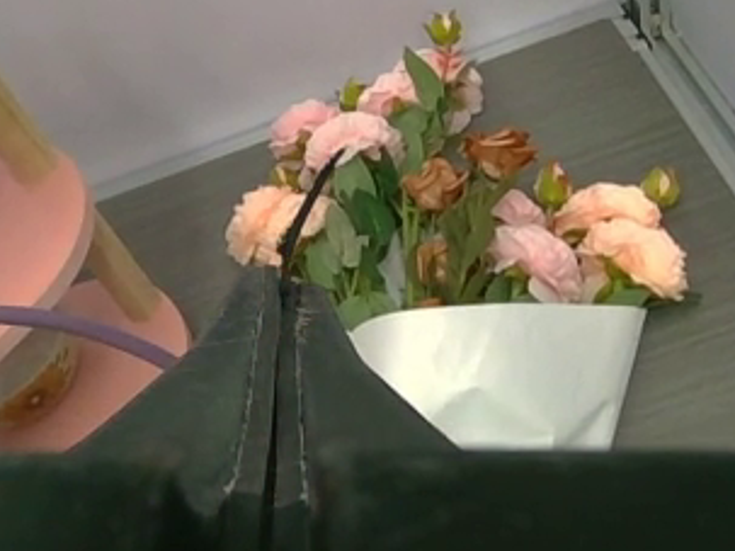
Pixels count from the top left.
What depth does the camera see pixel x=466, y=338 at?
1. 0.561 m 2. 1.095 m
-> 1
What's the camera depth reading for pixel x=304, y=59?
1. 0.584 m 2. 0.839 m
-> 2
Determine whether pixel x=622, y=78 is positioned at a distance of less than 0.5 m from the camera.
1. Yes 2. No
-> 2
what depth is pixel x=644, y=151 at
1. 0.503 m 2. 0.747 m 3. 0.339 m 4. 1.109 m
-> 2
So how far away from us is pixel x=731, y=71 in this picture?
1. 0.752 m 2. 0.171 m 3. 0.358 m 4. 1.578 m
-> 1
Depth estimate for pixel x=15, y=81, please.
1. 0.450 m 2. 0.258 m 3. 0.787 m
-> 3
